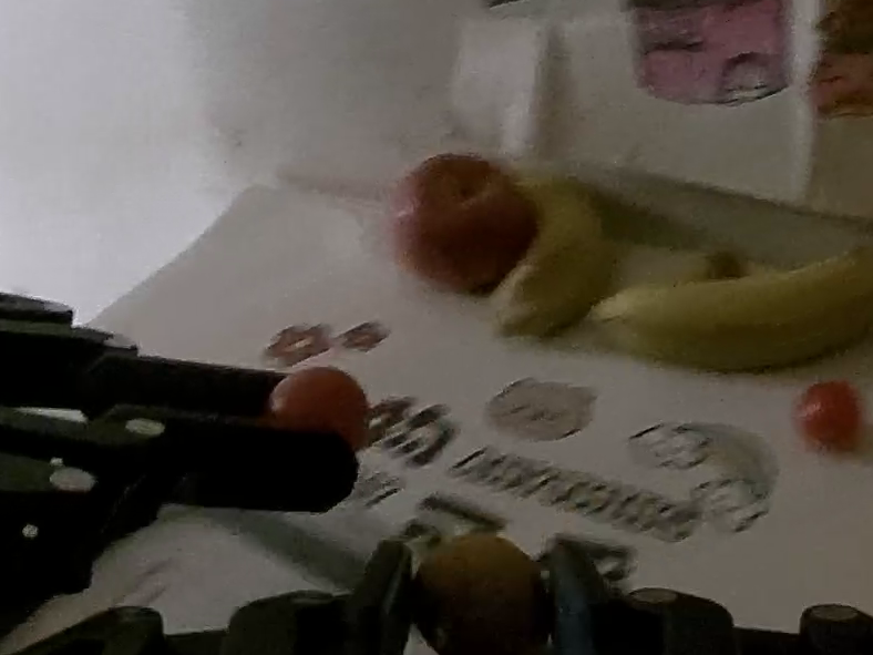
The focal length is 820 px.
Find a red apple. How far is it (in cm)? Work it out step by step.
Pixel: (460, 217)
Endpoints: (424, 277), (494, 164)
Apparent span = sqrt((494 - 424)^2 + (277 - 164)^2) = 133 px
Actual span ≈ 6.4 cm
Depth = focal length * actual span / apparent span = 820 * 6.4 / 133 = 39.5 cm
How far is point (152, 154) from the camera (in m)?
0.62
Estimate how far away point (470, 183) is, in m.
0.38
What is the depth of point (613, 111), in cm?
37.8
